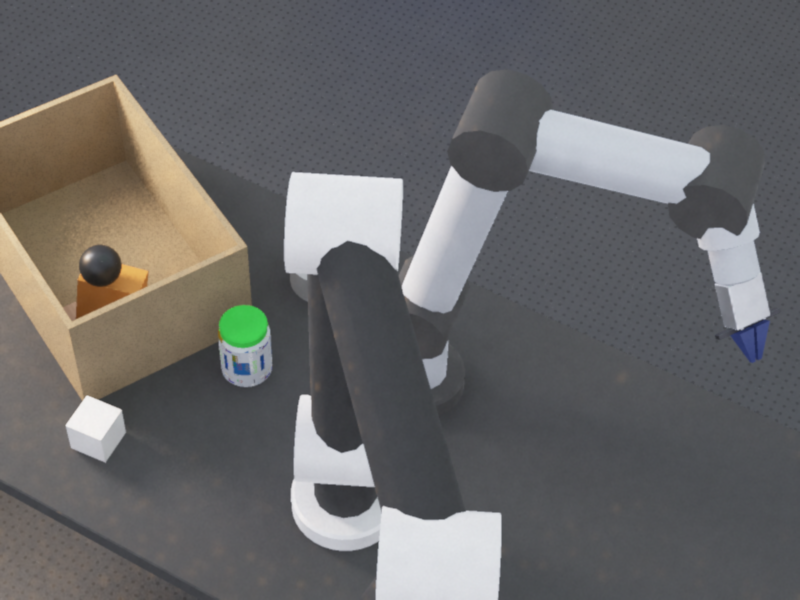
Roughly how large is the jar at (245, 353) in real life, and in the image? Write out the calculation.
Real span ≈ 11.4 cm
Edge pixels: (241, 305), (249, 386)
Apparent span = √((249 - 241)² + (386 - 305)²) = 81 px
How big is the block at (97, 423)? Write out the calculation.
Real span ≈ 7.2 cm
Edge pixels: (85, 453), (106, 404)
Apparent span = √((106 - 85)² + (453 - 404)²) = 53 px
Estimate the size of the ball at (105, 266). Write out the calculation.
Real span ≈ 5.5 cm
Edge pixels: (79, 266), (121, 266)
Apparent span = 121 - 79 = 42 px
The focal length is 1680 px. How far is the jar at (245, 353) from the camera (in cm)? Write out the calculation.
Distance = focal length · real span / apparent span = 1680 · 11.4 / 81 = 236.4 cm
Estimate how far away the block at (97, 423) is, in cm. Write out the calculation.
Distance = focal length · real span / apparent span = 1680 · 7.2 / 53 = 228.2 cm
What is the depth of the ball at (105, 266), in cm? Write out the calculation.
Distance = focal length · real span / apparent span = 1680 · 5.5 / 42 = 220.0 cm
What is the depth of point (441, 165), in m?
3.47
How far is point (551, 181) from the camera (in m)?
3.45
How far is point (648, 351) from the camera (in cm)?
318.1
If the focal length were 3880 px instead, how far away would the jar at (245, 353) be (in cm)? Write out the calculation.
Distance = focal length · real span / apparent span = 3880 · 11.4 / 81 = 546.1 cm
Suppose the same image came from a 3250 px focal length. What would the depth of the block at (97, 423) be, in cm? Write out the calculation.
Distance = focal length · real span / apparent span = 3250 · 7.2 / 53 = 441.5 cm
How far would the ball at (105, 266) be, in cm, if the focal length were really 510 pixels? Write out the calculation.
Distance = focal length · real span / apparent span = 510 · 5.5 / 42 = 66.8 cm
